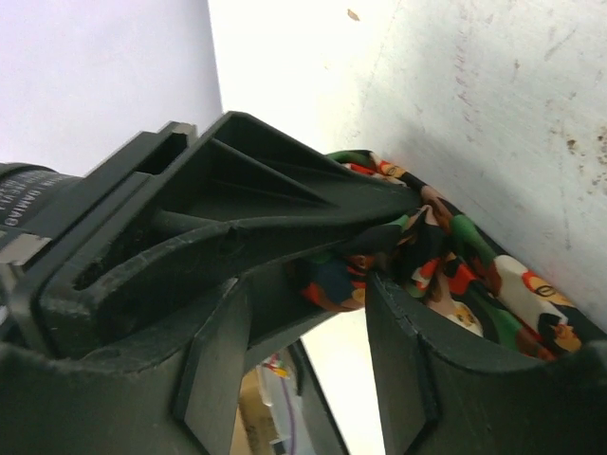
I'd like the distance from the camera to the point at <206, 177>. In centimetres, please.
About 14.1 cm from the camera.

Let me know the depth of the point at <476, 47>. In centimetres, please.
It's about 11.6 cm away.

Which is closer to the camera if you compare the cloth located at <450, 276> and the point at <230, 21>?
Pretty sure it's the cloth located at <450, 276>.

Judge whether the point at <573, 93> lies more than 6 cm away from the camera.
yes

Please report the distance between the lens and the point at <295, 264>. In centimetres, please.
Around 16.2 cm.

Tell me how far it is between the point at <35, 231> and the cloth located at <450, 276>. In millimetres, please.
About 122 mm, straight-line.

